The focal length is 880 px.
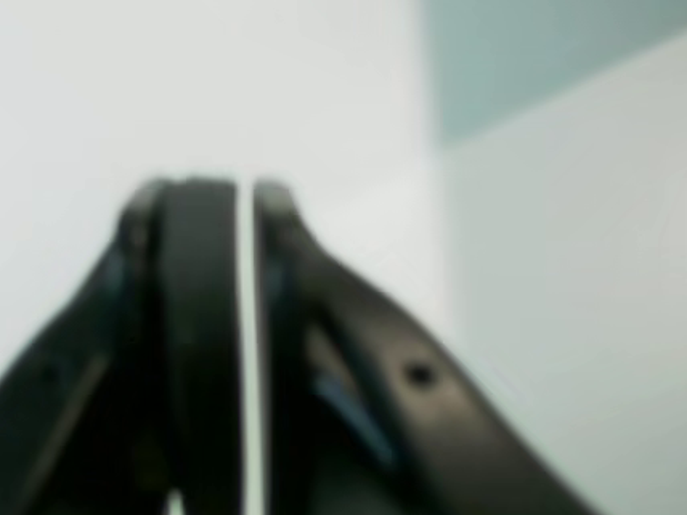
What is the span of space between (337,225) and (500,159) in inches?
2.40

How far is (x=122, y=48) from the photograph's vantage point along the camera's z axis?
0.28 m

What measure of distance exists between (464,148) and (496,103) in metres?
0.02

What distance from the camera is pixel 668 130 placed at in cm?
31.3

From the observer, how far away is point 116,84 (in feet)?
0.89

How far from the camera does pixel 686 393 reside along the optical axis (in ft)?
0.89

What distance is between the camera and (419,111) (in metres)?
0.29

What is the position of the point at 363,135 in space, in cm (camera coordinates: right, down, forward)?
(0.5, -3.8, 28.4)

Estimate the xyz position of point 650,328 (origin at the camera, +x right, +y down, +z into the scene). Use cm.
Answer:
(9.2, 2.2, 27.9)

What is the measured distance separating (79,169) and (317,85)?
0.268 feet

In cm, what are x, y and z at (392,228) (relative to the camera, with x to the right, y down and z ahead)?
(1.4, -0.8, 27.2)

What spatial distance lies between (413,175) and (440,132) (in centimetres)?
2.0

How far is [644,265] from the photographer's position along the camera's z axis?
0.944 ft

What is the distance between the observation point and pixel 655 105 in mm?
317

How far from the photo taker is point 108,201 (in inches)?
9.97

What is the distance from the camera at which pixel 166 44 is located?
28.2cm
